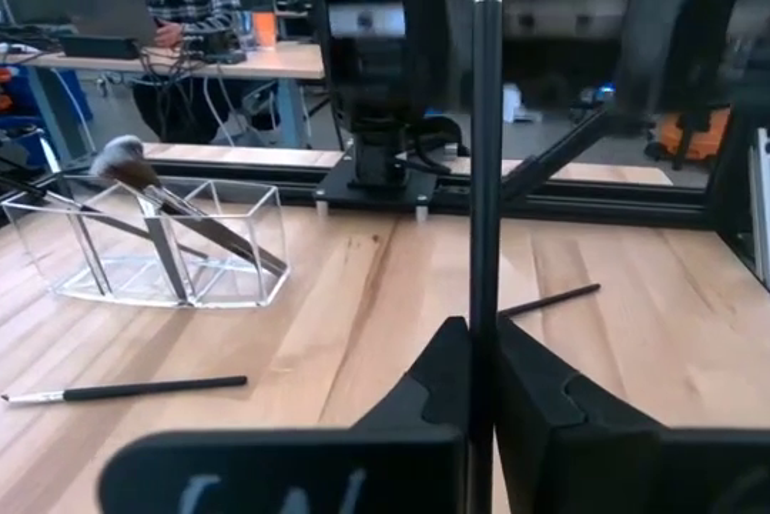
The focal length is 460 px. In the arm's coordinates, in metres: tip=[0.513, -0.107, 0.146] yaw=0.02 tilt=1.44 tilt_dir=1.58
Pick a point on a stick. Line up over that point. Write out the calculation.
Stick: pixel (481, 172)
Spot straight below the gripper: (479, 341)
Gap right in the image ≈ -0.004 m
Gap up in the image ≈ -0.004 m
Image right, in the arm's axes = (cos(yaw), sin(yaw)) = (cos(0.02), sin(0.02)) = (1.000, 0.020)
Image up, in the arm's axes = (-sin(yaw), cos(yaw)) = (-0.020, 1.000)
Move = gap right × image right + gap up × image up = -0.004 × (1.000, 0.020) + (-0.004) × (-0.020, 1.000) = (-0.004, -0.004) m
Goal = tip + move = (0.513, -0.107) + (-0.004, -0.004) = (0.509, -0.111) m
Length of the move = √((-0.004)² + (-0.004)²) = 0.006 m
Already lined up (within 0.02 m)? 0.006 < 0.02, so yes
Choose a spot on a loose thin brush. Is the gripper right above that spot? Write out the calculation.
Loose thin brush: pixel (127, 389)
Spot straight below the gripper: (479, 341)
Gap right in the image ≈ -0.194 m
Gap up in the image ≈ 0.126 m (measured parallel to the ground, though from here the point appears below the landing spot)
Image right, in the arm's axes = (cos(yaw), sin(yaw)) = (cos(0.02), sin(0.02)) = (1.000, 0.020)
Image up, in the arm's axes = (-sin(yaw), cos(yaw)) = (-0.020, 1.000)
Move = gap right × image right + gap up × image up = -0.194 × (1.000, 0.020) + 0.126 × (-0.020, 1.000) = (-0.197, 0.122) m
Goal = tip + move = (0.513, -0.107) + (-0.197, 0.122) = (0.316, 0.015) m
Length of the move = √((-0.197)² + 0.122²) = 0.232 m
Lined up (within 0.02 m)? 0.232 ≥ 0.02, so no
